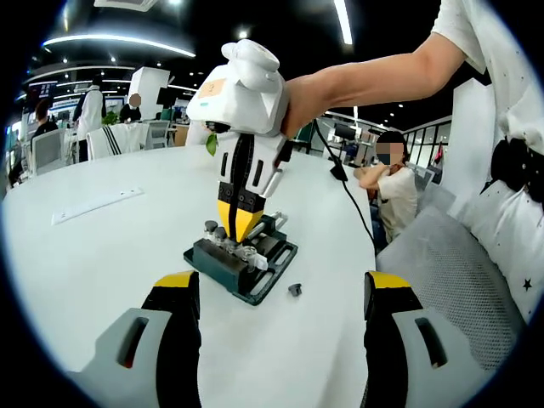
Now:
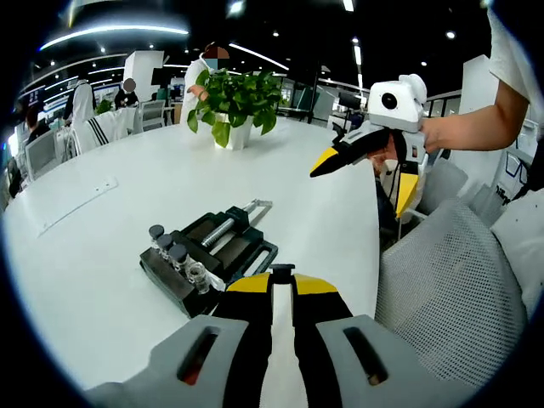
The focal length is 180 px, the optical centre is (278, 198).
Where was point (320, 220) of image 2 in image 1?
[326, 231]
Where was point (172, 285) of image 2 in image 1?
[227, 262]
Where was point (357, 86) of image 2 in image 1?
[352, 117]
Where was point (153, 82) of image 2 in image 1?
[158, 101]
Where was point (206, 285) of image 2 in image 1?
[252, 266]
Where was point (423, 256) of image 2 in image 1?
[410, 250]
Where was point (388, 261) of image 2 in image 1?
[383, 259]
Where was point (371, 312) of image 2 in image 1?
hidden
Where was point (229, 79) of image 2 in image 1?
hidden
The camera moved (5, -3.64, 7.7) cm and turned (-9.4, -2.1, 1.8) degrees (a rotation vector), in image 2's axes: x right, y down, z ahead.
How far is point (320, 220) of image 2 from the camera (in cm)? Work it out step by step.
Match in image 1: (326, 231)
Lens distortion: small
With the camera's turn undone = (326, 231) rotated by (9.4, 2.1, -1.8) degrees = (333, 200)
Shift in y = 200 − 220 = -20 px
Pixels from centre = 200 − 198 = 2 px
Depth = (focal length × move down − pixels from centre × move ahead) / shift = (180 × (-3.64) − 2 × 7.7) / (-20) = (-655.2 − 15.4) / (-20) = -670.6 / (-20) = 33.5 cm
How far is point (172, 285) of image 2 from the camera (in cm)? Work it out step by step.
Match in image 1: (227, 262)
Lens distortion: too large to triangulate
Depth ≈ 13.3 cm
